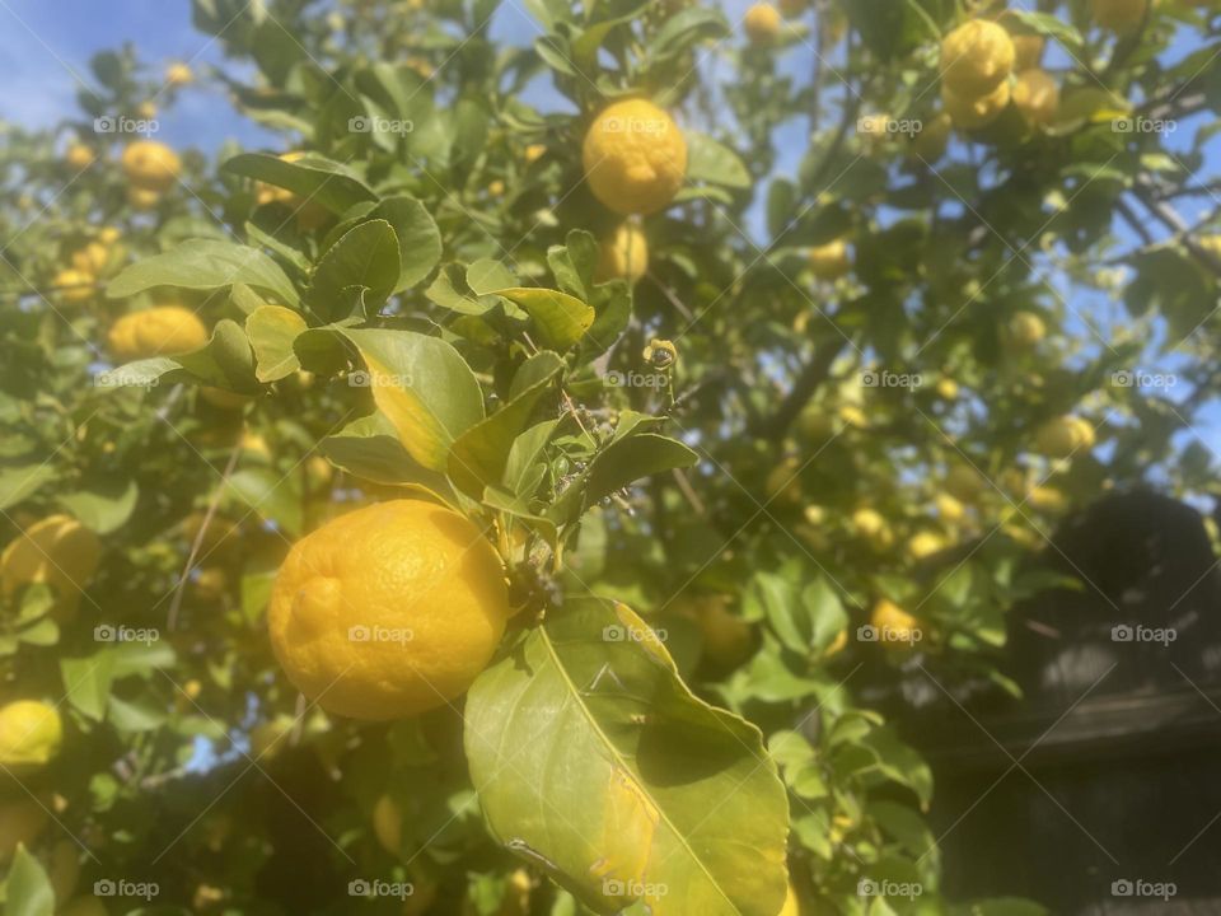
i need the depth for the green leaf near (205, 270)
about 42.8 cm

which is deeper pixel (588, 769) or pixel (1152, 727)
pixel (1152, 727)

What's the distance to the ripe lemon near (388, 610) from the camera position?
about 35.9 cm

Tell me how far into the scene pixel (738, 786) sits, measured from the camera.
about 35.1 cm

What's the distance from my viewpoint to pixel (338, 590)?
about 36.5 cm

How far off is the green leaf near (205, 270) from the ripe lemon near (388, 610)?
about 16.6 cm

